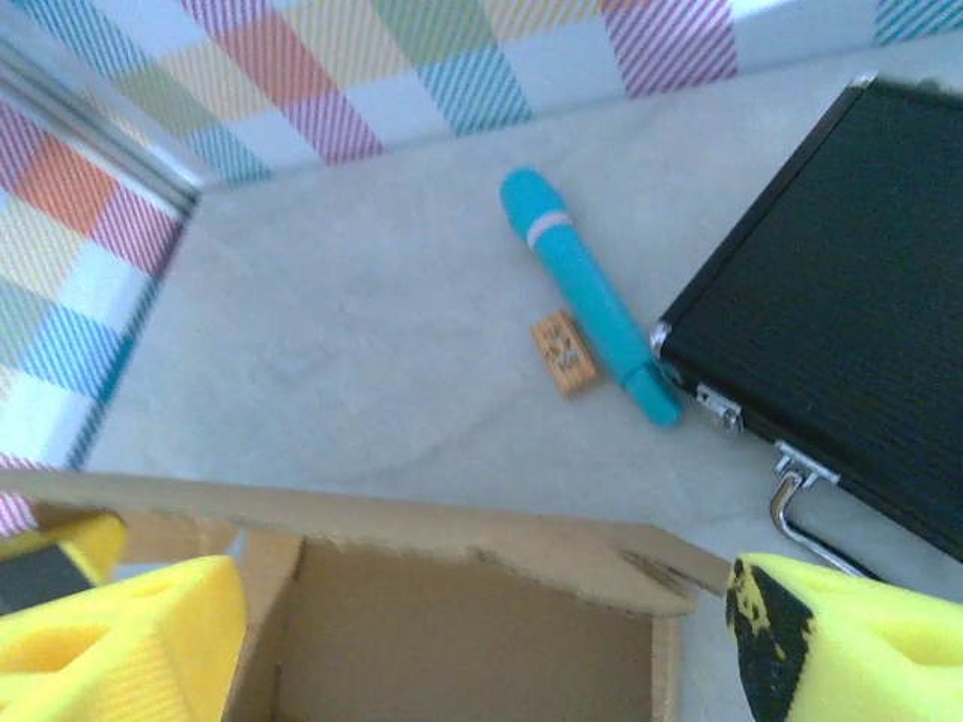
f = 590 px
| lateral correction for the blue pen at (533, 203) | right |
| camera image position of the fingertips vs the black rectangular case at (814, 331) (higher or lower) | lower |
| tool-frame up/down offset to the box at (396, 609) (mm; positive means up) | -259 |
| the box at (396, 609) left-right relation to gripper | left |
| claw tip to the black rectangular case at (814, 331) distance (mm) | 266 |
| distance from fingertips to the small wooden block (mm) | 327 |
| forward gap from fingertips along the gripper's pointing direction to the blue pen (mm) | 386 |
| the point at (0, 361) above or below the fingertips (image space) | above |
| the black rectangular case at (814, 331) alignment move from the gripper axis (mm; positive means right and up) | [167, -43] |
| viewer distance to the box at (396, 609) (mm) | 406 |
